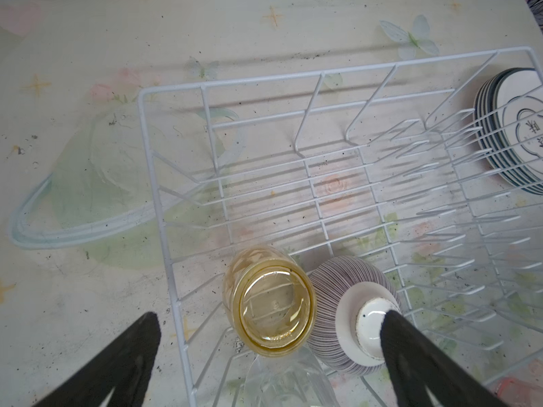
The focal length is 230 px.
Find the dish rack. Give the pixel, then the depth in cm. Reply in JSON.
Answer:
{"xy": [306, 183], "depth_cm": 31.1}

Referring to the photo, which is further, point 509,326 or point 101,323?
point 509,326

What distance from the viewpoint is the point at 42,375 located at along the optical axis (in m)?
0.225

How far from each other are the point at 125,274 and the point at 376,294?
26.0 cm

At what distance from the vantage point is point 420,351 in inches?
3.00

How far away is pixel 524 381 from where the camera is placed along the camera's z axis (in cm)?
31.9

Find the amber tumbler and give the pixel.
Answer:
[268,299]

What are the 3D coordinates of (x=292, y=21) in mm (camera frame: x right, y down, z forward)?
(33, -272, 356)

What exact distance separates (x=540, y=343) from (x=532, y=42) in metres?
0.528

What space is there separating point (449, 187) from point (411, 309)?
186 millimetres

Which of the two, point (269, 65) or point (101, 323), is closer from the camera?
point (101, 323)

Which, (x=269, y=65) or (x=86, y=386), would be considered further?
(x=269, y=65)

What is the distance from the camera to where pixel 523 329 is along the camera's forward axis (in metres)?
0.332

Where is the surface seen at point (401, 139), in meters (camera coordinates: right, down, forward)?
(0.202, -0.094, 0.353)

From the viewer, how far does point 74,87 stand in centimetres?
27.8

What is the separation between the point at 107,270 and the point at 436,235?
426 millimetres

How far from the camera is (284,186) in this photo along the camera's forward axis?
304mm

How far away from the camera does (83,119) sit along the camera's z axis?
273 mm

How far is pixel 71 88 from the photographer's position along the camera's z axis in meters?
0.276
